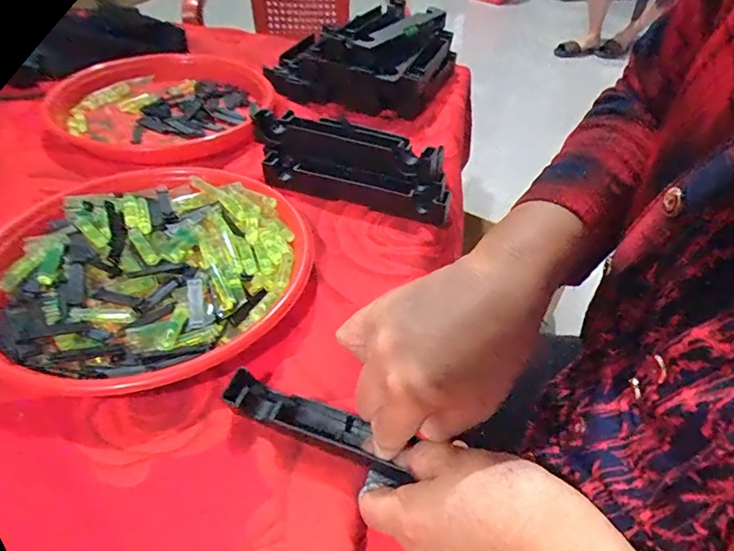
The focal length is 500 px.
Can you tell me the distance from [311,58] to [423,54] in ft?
0.515

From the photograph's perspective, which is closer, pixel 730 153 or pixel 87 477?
pixel 730 153

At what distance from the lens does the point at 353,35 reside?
25.44 inches

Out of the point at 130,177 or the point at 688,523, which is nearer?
the point at 688,523

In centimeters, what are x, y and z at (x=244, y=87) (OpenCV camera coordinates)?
(-16.6, -25.7, 69.8)

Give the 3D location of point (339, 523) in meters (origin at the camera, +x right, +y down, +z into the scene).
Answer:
(-0.015, 0.145, 0.294)

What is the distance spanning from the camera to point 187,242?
44.6 centimetres

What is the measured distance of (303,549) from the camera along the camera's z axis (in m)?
0.287

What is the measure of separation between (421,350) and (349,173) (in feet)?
0.954

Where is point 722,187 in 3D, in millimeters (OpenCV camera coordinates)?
(135, -33, 178)

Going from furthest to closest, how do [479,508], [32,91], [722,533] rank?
[32,91]
[479,508]
[722,533]

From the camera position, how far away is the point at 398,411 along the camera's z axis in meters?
0.251

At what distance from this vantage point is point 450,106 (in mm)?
706

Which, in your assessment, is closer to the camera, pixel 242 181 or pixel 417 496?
pixel 417 496

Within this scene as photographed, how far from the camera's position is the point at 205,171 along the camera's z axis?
1.665ft

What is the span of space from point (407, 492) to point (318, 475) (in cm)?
8.0

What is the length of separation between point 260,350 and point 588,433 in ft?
0.758

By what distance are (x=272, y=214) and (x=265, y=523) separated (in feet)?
0.883

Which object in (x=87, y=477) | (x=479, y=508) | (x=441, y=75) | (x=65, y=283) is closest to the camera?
(x=479, y=508)

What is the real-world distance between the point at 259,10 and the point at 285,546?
4.728ft

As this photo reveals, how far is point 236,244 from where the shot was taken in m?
0.445

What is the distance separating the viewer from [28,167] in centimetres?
54.3

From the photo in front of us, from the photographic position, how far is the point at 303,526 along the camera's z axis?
29.5 centimetres
